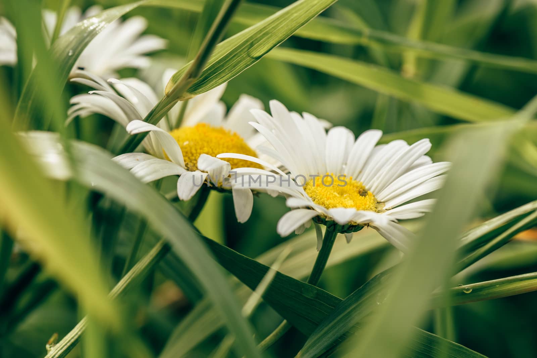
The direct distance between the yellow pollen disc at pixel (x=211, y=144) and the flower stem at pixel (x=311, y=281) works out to 33 millimetres.
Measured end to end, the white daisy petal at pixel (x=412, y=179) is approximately 15 millimetres.
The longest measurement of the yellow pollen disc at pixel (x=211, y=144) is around 17 millimetres.
